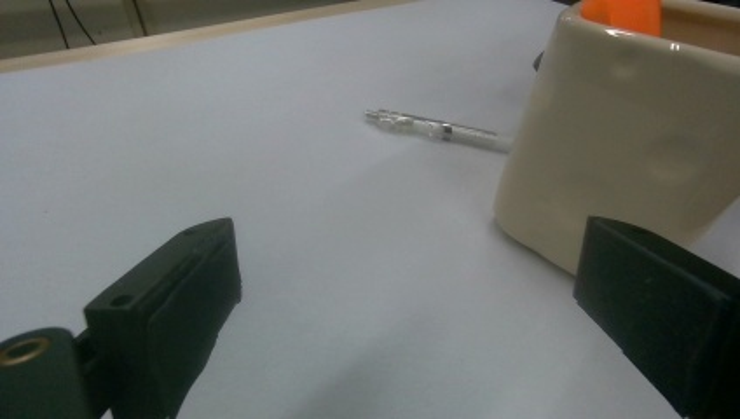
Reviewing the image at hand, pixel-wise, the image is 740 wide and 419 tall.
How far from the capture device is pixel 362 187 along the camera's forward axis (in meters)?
0.226

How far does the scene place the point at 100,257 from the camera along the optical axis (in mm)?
179

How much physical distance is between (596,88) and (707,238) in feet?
0.507

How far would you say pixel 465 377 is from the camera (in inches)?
5.79

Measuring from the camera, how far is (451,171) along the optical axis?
0.243 m

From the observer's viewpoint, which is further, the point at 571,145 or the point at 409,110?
the point at 409,110

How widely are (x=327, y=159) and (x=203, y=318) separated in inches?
6.97

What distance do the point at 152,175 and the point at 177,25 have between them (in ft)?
4.505

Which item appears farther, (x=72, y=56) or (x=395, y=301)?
(x=72, y=56)

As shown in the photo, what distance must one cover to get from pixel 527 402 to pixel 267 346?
103mm

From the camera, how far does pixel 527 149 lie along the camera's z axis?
16.4 centimetres

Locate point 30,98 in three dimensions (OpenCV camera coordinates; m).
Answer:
(-0.251, -0.082, 0.278)

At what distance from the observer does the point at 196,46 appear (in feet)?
1.197

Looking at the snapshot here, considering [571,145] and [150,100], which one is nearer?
[571,145]

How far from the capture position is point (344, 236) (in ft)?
0.647

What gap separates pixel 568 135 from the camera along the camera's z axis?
147mm

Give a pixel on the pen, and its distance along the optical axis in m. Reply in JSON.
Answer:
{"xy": [437, 131], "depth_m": 0.266}

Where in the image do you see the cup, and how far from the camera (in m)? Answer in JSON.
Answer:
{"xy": [629, 138], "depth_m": 0.133}

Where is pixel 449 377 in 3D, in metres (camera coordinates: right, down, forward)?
(0.031, 0.066, 0.147)
